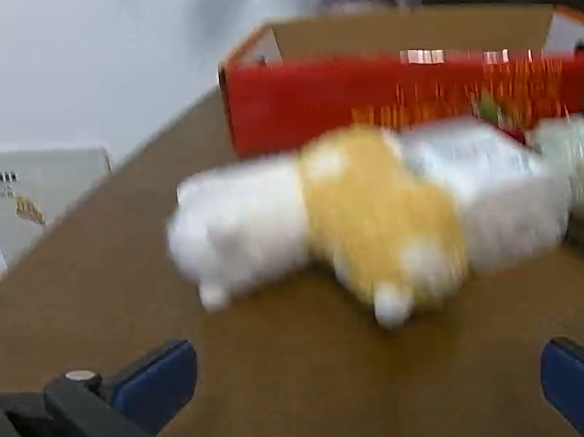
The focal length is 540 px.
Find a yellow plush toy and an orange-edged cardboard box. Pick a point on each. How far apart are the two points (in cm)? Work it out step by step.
Yellow plush toy: pixel (388, 229), depth ≈ 21.1 cm
Orange-edged cardboard box: pixel (516, 66), depth ≈ 35.3 cm
Offset in the image plane ≈ 14.1 cm
Depth offset = 35.3 − 21.1 = 14.2 cm
Total distance = √(offset in the image plane² + depth offset²) = √(14.1² + 14.2²) = 20.0 cm
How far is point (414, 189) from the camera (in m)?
0.221
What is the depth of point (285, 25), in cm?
55.0
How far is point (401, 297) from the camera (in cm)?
20.4
